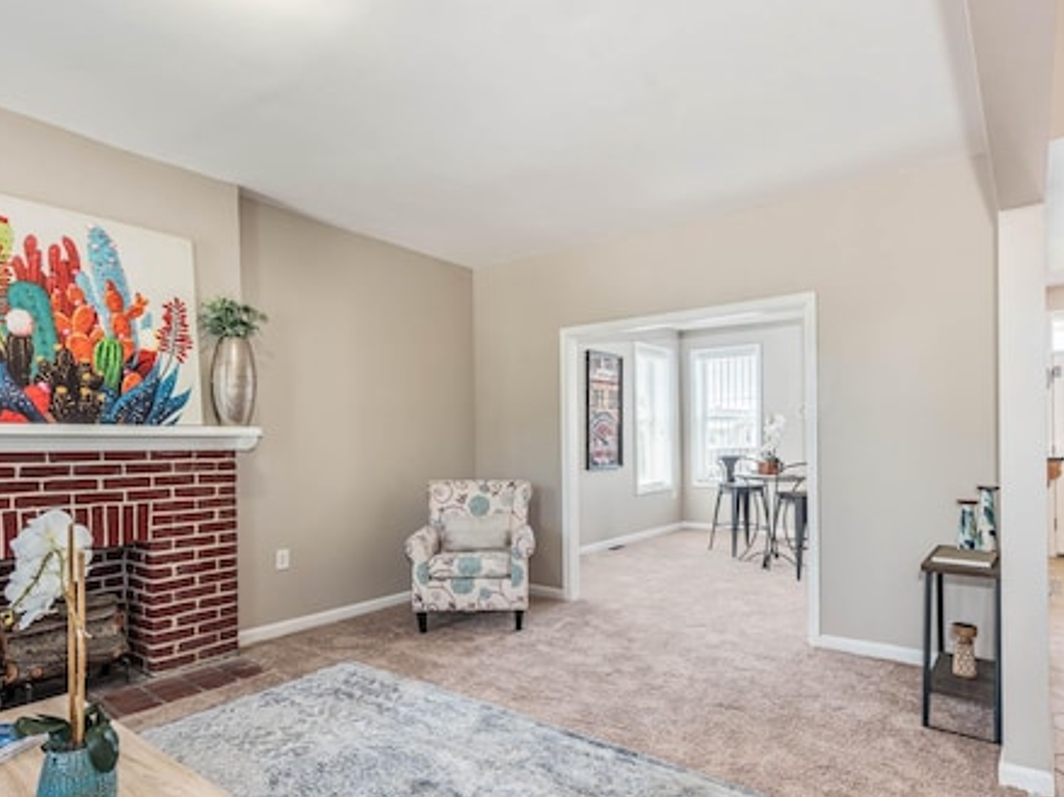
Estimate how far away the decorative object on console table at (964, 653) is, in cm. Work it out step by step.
Edge pixels: (964, 622), (964, 678)
True size: about 23.9 cm
Apparent size = 678 - 622 = 56 px
Focal length: about 640 px
Depth = focal length * true size / apparent size = 640 * 23.9 / 56 = 273.1 cm
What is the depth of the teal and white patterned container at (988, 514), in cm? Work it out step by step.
Edge pixels: (987, 485), (987, 550)
True size: about 29.2 cm
Apparent size = 550 - 485 = 65 px
Depth = focal length * true size / apparent size = 640 * 29.2 / 65 = 287.5 cm
